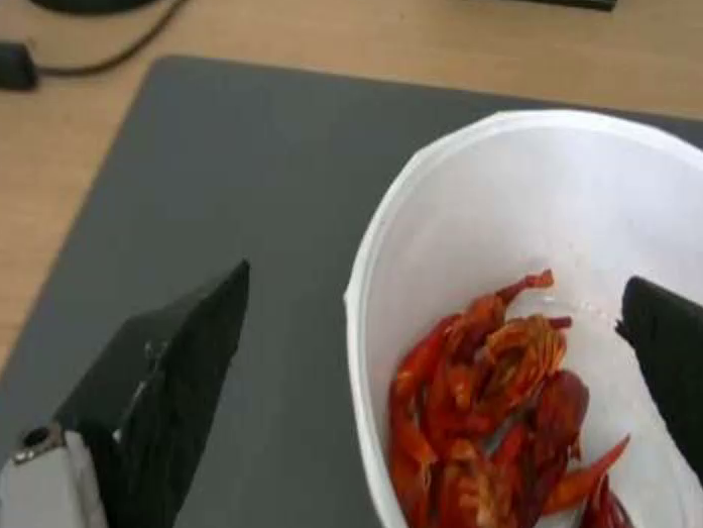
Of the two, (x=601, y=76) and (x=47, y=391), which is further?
(x=601, y=76)

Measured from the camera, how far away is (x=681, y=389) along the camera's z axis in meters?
0.098

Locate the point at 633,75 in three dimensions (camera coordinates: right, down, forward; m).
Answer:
(0.280, -0.140, 0.467)

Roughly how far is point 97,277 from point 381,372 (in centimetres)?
18.8

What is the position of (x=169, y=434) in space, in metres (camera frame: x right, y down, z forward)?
(-0.034, 0.025, 0.096)

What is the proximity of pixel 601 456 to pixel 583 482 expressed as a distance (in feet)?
0.129

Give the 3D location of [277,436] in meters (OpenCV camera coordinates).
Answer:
(-0.038, 0.069, 0.261)

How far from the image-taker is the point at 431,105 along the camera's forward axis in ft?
1.361

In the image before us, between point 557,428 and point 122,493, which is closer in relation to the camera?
point 122,493

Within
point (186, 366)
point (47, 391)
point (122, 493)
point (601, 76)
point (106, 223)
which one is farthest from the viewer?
point (601, 76)

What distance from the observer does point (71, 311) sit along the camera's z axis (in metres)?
0.293

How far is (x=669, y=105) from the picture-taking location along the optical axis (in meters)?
0.442

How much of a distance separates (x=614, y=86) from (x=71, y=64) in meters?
0.478

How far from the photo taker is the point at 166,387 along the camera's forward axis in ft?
0.310

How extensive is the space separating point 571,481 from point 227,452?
0.171 metres

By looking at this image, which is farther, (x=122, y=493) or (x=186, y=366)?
(x=186, y=366)

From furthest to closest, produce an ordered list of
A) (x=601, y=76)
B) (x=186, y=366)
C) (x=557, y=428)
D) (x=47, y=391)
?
(x=601, y=76)
(x=47, y=391)
(x=557, y=428)
(x=186, y=366)

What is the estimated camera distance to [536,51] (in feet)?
1.572

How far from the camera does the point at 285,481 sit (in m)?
0.250

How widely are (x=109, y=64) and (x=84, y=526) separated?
41.1 centimetres

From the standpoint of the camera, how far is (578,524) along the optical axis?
226mm

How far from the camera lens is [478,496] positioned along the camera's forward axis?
0.194 m

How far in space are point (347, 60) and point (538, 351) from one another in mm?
286
